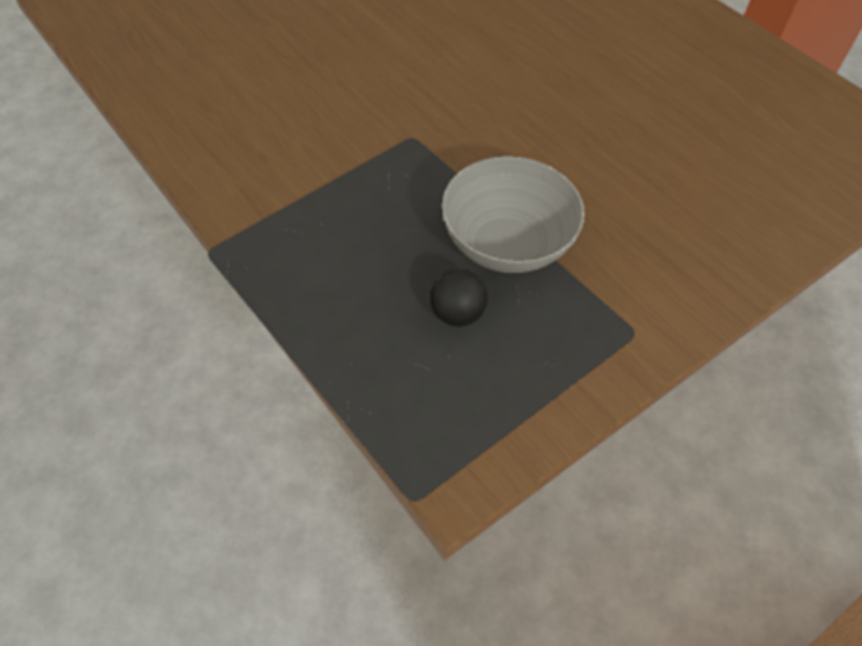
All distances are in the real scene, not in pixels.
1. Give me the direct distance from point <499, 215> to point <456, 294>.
around 15.7 centimetres
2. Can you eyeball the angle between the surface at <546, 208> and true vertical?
around 39°
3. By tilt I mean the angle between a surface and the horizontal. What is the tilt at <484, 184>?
around 60°
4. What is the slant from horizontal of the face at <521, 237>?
around 0°
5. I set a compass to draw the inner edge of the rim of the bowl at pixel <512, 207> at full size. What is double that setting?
around 13.8 centimetres
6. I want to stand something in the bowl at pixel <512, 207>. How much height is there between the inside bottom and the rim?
around 5.6 centimetres
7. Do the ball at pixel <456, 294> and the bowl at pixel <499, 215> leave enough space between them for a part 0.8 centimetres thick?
yep
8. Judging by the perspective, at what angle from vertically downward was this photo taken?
around 34°
